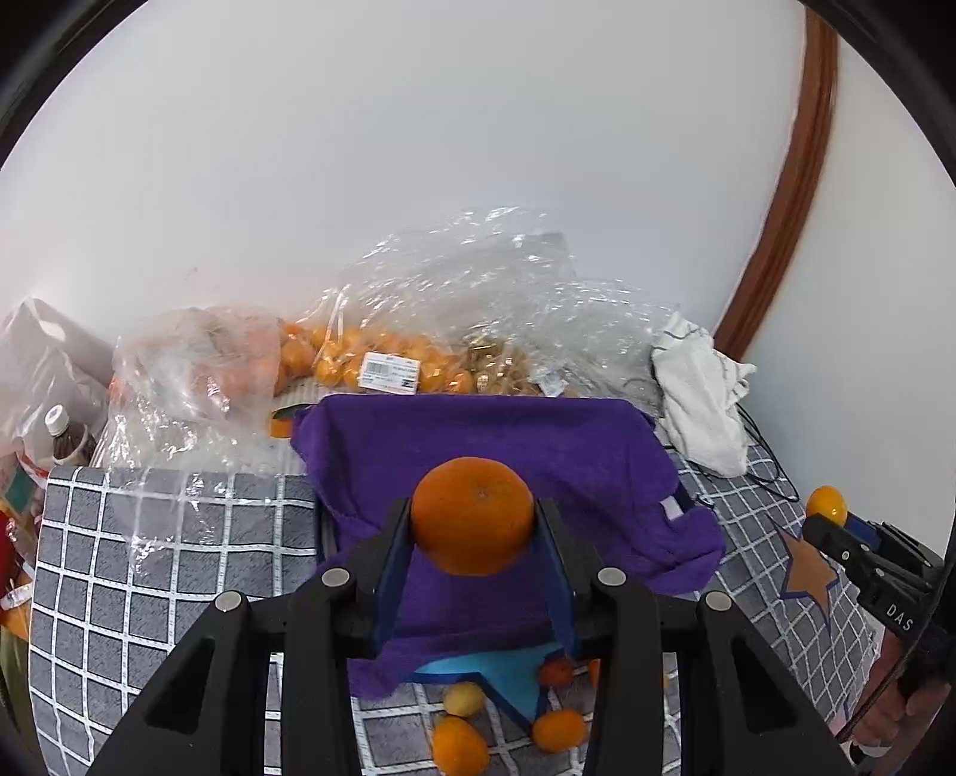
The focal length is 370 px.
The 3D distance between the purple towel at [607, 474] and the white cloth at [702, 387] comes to 0.183 meters.
